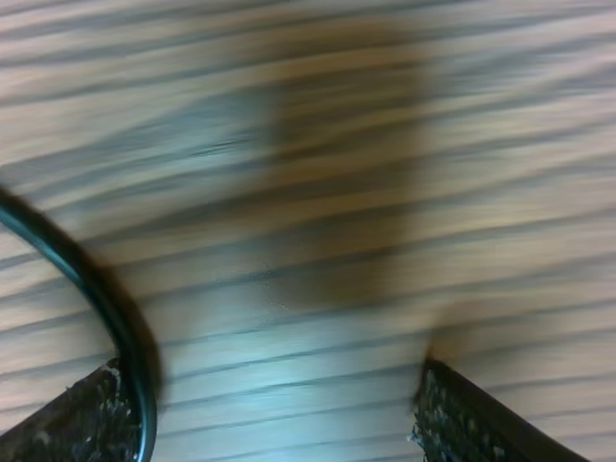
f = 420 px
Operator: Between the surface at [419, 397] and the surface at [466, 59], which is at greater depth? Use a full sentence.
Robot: Given the surface at [419, 397] and the surface at [466, 59], the farther one from the lens is the surface at [419, 397].
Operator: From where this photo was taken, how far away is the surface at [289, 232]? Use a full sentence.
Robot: From the look of it, the surface at [289, 232] is 3.3 inches from the camera.
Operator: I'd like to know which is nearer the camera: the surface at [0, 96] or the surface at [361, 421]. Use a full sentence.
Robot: The surface at [0, 96] and the surface at [361, 421] differ in depth, and the closer of them is the surface at [0, 96].
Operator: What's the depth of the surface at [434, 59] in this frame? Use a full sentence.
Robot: The z-distance from the camera to the surface at [434, 59] is 2.9 inches.
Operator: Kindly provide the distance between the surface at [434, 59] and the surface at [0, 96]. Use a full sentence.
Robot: The real-world distance between the surface at [434, 59] and the surface at [0, 96] is approximately 3.1 inches.
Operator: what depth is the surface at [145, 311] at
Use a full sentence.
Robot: From the look of it, the surface at [145, 311] is 3.5 inches from the camera.
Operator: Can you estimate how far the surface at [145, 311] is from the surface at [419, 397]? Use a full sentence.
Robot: The surface at [419, 397] and the surface at [145, 311] sit about 2.6 inches from each other.
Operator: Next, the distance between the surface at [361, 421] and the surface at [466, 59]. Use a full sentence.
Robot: Measured point to point, the surface at [361, 421] and the surface at [466, 59] are 3.3 inches apart.
